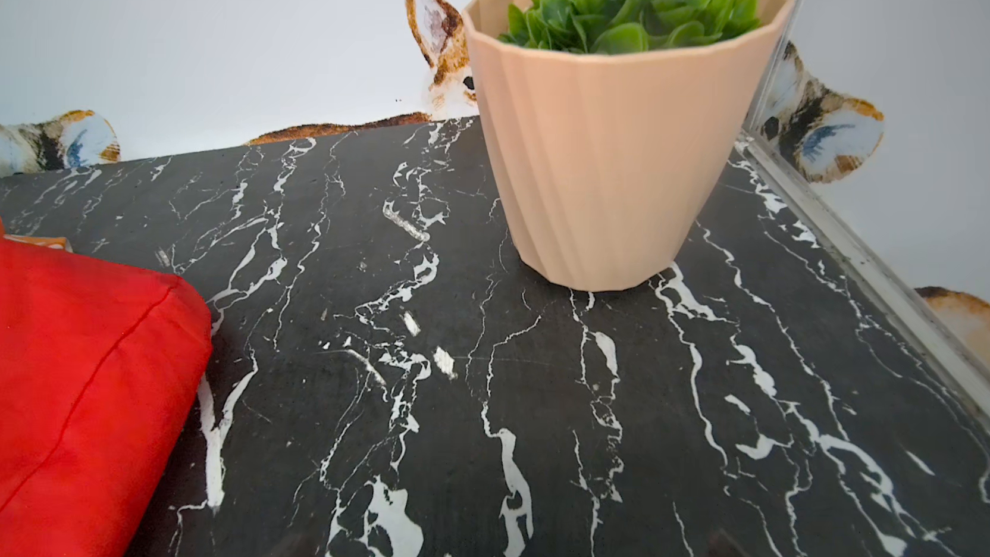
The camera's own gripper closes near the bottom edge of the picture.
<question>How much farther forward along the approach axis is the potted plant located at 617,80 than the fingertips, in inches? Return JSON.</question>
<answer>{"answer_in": 3.8}</answer>
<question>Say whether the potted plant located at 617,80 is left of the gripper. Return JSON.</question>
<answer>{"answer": false}</answer>
